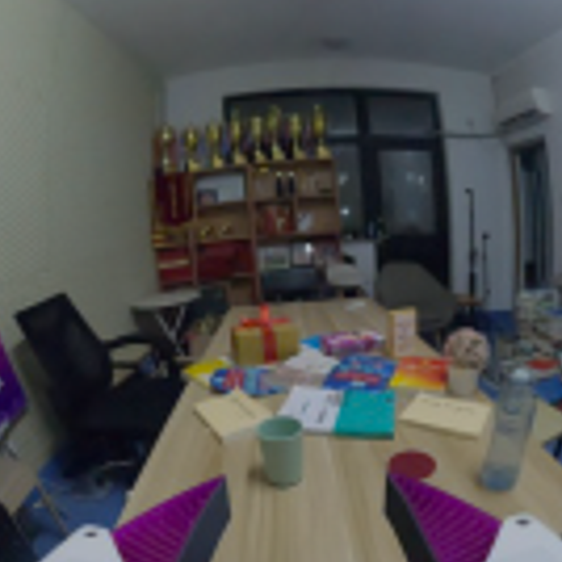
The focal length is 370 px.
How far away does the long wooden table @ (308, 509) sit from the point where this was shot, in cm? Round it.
50 cm
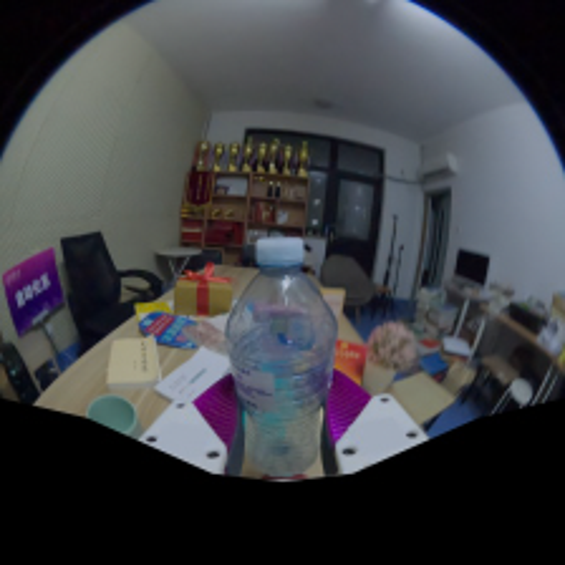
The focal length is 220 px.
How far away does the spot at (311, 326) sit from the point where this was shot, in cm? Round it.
9 cm
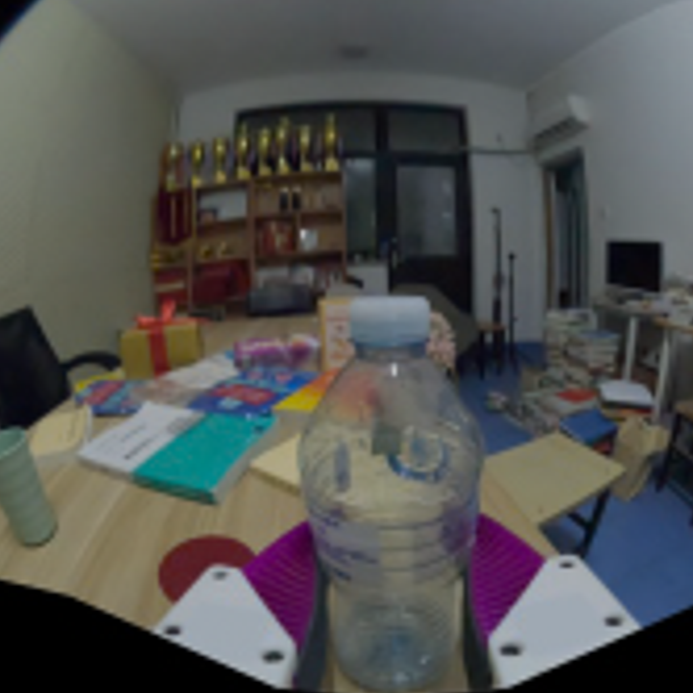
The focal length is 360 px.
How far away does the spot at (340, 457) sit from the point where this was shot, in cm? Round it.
9 cm
